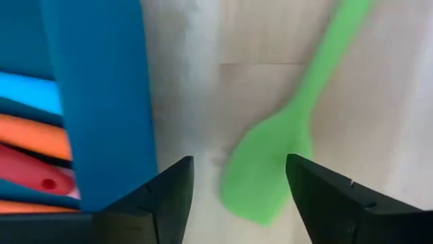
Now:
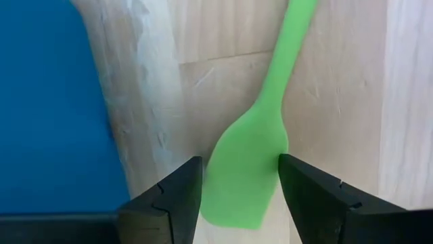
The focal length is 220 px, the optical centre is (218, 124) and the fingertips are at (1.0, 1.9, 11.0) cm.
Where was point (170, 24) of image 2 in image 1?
[217, 25]
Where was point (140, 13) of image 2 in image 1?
[191, 10]
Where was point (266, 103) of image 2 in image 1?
[295, 109]
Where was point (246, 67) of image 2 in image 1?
[281, 75]
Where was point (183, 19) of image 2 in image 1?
[230, 21]
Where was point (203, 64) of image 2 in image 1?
[242, 67]
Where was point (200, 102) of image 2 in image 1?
[234, 101]
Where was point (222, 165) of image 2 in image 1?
[246, 157]
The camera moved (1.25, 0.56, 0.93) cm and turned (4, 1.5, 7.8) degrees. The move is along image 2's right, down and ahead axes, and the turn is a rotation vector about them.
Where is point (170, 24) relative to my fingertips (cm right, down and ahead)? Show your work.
Match in image 1: (217, 25)
Lens distortion: small
With the camera's turn undone = (217, 25) rotated by (-4, -1.5, -7.8) degrees = (199, 44)
Disparity in x = 199 - 170 = 29 px
Pixels from centre = 199 - 218 = -19 px
Depth = (focal length · move right - pixels from centre · move ahead) / disparity = (220 · 1.25 - (-19) · 0.93) / 29 = (275 - (-17.67)) / 29 = 292.67 / 29 = 10.1 cm
Right of the camera = (x - centre x) · depth / focal length = (170 - 218) · 10.1 / 220 = -2.2 cm
Down from the camera = (y - centre y) · depth / focal length = (24 - 124) · 10.1 / 220 = -4.6 cm
Offset = (right, down, depth) - fingertips = (-2.2, -4.6, 10.1) - (1.0, 1.9, 11.0) = (-3.2, -6.5, -0.9) cm
Is that point where the fingertips would close? no
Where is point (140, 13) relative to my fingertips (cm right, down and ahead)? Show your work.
Match in image 1: (191, 10)
Lens distortion: small
With the camera's turn undone = (191, 10) rotated by (-4, -1.5, -7.8) degrees = (172, 33)
Disparity in x = 172 - 140 = 32 px
Pixels from centre = 172 - 218 = -46 px
Depth = (focal length · move right - pixels from centre · move ahead) / disparity = (220 · 1.25 - (-46) · 0.93) / 32 = (275 - (-42.78)) / 32 = 317.78 / 32 = 9.9 cm
Right of the camera = (x - centre x) · depth / focal length = (140 - 218) · 9.9 / 220 = -3.5 cm
Down from the camera = (y - centre y) · depth / focal length = (13 - 124) · 9.9 / 220 = -5.0 cm
Offset = (right, down, depth) - fingertips = (-3.5, -5.0, 9.9) - (1.0, 1.9, 11.0) = (-4.5, -6.9, -1.1) cm
Is that point where the fingertips would close? no
